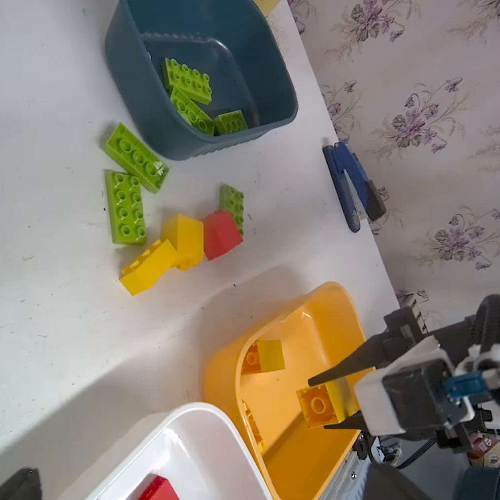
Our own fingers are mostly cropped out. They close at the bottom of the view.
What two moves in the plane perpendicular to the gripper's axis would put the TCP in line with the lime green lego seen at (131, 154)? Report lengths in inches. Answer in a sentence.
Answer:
The in-plane displacement from the gripper axis to the lime green lego seen at (131, 154) amounts to 2.7 inches left and 2.1 inches up.
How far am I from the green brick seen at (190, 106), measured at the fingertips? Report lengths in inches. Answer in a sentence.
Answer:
The distance from the fingertips to the green brick seen at (190, 106) is 15.5 inches.
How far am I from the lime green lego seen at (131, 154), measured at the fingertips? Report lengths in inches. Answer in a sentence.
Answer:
The distance from the fingertips to the lime green lego seen at (131, 154) is 12.1 inches.
